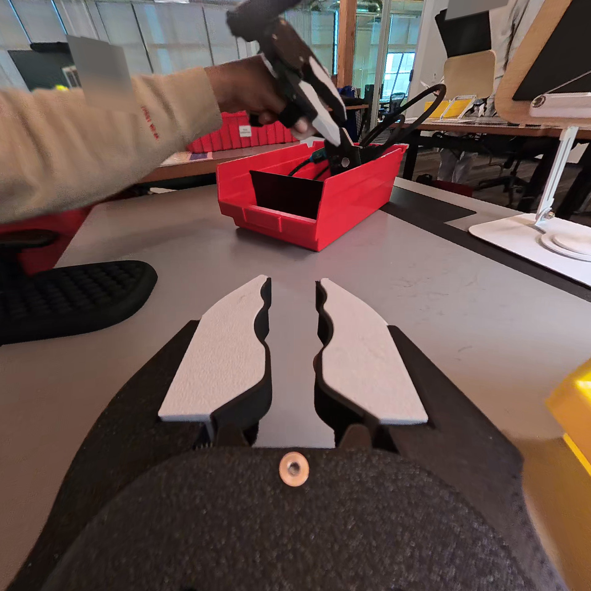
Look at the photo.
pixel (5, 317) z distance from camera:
254 mm.
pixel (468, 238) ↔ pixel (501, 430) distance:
306 mm.
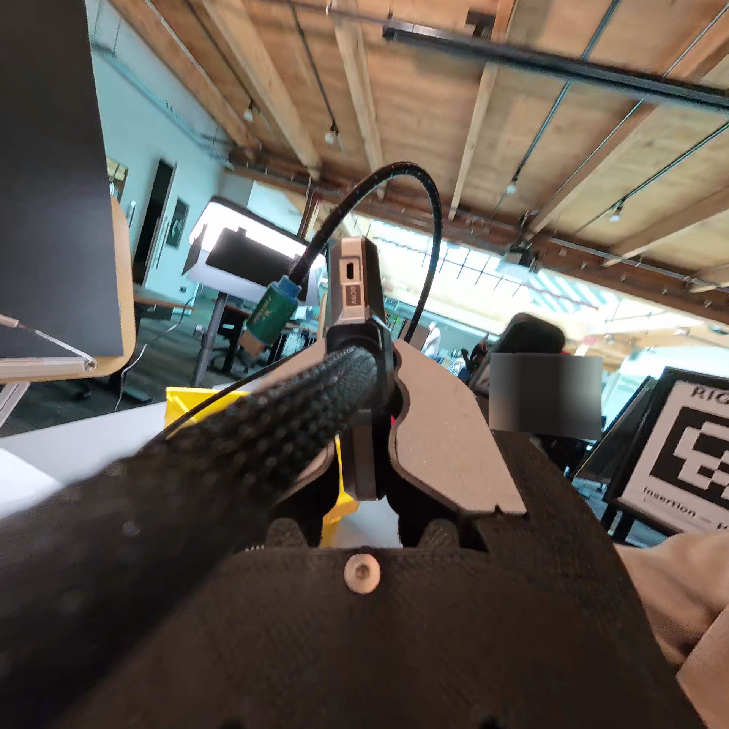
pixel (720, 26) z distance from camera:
1786 mm.
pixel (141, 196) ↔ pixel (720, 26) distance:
6057 mm.
